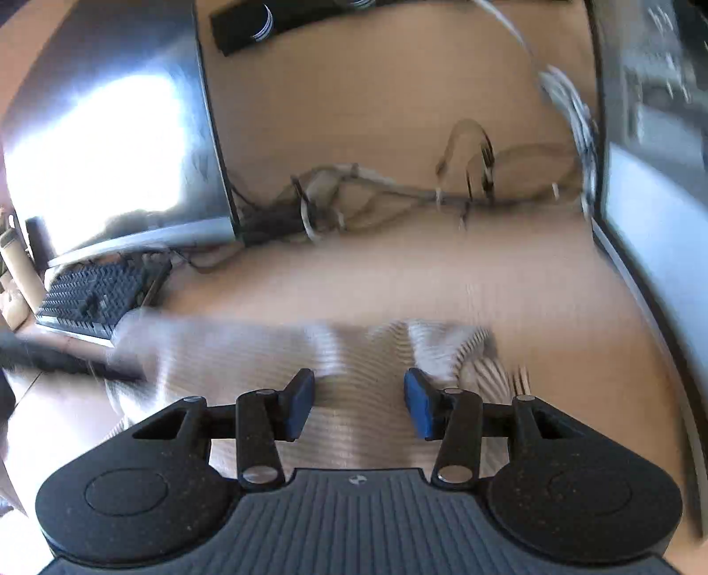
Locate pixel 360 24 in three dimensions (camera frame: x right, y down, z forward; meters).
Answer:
(0.005, -0.357, 0.316)

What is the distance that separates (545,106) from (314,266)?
35.7 centimetres

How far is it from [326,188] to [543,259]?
10.94 inches

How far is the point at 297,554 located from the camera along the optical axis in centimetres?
3.8

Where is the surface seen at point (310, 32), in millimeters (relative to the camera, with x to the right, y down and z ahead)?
(-61, -368, 339)

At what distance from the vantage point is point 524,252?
0.33 m

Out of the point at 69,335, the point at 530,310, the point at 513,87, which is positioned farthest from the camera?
the point at 69,335

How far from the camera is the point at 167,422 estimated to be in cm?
7.5

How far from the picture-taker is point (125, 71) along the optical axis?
0.779 ft

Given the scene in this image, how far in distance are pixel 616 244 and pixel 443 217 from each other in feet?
0.72

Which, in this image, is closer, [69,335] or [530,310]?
[530,310]

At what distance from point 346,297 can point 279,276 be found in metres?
0.11

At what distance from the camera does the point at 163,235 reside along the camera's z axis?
33.6cm

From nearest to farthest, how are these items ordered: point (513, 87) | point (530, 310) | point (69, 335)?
point (530, 310) < point (513, 87) < point (69, 335)

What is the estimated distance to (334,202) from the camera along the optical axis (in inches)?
18.62

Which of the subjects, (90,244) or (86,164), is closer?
(86,164)

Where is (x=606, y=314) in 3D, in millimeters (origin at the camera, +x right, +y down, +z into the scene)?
(219, 10, 231)

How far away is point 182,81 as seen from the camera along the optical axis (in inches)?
8.97

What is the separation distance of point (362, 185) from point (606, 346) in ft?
1.20

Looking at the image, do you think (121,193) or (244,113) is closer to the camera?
(121,193)

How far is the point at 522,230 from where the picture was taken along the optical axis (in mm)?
362

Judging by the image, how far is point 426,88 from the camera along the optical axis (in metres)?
0.35

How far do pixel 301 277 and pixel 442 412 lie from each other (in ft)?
0.99
